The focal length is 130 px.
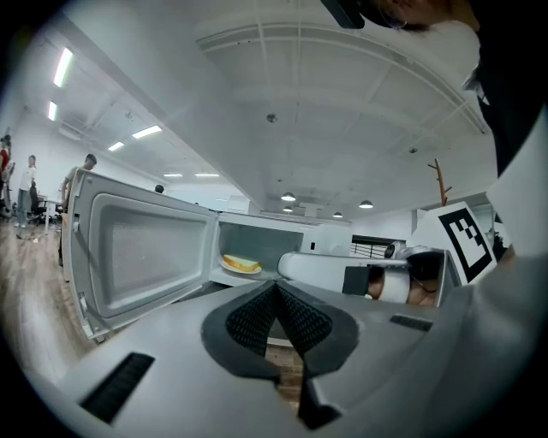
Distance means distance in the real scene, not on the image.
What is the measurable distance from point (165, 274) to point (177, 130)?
2.141m

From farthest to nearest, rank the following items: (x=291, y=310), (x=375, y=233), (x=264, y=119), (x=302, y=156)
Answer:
(x=375, y=233) → (x=302, y=156) → (x=264, y=119) → (x=291, y=310)

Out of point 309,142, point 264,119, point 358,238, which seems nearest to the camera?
point 358,238

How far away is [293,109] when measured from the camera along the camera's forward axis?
2228 millimetres

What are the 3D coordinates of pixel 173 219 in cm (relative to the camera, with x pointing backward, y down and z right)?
(-23.8, 0.1, -21.3)

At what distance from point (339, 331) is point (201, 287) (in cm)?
42.0

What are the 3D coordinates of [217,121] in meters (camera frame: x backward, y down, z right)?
(-1.964, -1.806, -1.036)

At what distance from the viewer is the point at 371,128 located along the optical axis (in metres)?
2.173

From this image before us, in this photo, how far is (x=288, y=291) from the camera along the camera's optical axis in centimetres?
9.2

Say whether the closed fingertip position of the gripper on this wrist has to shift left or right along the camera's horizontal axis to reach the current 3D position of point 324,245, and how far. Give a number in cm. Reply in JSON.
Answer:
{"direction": "right", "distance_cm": 13.4}

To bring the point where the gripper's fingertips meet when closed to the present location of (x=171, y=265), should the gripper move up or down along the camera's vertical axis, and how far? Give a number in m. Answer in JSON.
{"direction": "down", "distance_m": 0.054}

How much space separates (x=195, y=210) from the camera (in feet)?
0.987

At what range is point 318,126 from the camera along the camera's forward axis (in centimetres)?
251.3

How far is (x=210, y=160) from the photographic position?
2252 mm

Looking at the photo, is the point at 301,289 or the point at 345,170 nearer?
the point at 301,289

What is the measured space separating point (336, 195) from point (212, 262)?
5.692 meters

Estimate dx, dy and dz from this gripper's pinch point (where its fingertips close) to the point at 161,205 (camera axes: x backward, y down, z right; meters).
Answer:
(-0.091, -0.079, -0.220)

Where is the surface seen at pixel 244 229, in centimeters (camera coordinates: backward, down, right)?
(-64.7, 5.5, -14.5)

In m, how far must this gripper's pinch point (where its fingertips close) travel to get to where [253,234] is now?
0.542

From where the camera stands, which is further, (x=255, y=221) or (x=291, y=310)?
(x=255, y=221)

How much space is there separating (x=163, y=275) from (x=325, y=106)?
3.263 metres

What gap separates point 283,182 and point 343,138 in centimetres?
278.9

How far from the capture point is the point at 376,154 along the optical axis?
2.765 m

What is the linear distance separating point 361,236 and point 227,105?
3.120 metres

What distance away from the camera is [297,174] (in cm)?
438.7

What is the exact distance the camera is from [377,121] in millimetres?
1958

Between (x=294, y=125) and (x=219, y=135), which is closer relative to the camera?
(x=219, y=135)
